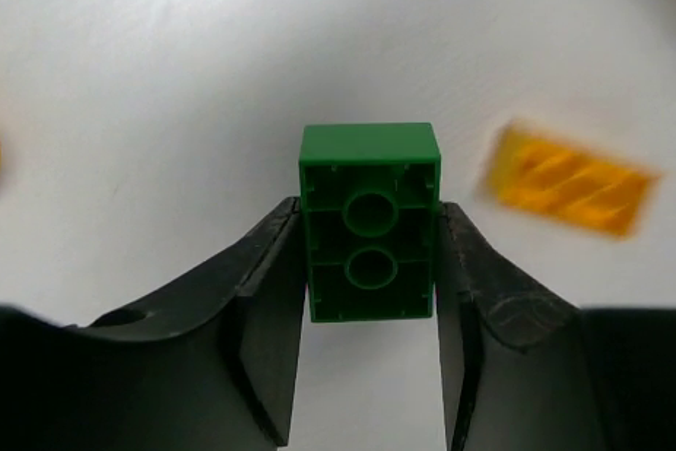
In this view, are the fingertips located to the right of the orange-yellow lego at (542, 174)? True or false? false
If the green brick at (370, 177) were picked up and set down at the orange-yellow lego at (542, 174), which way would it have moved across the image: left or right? right
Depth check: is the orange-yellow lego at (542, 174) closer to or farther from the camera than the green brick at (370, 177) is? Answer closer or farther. farther
